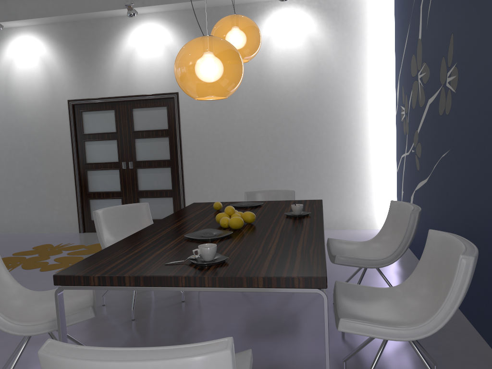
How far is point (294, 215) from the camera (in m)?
2.88
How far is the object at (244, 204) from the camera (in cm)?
343.4
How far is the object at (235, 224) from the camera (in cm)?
252.1
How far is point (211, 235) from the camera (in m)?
2.36
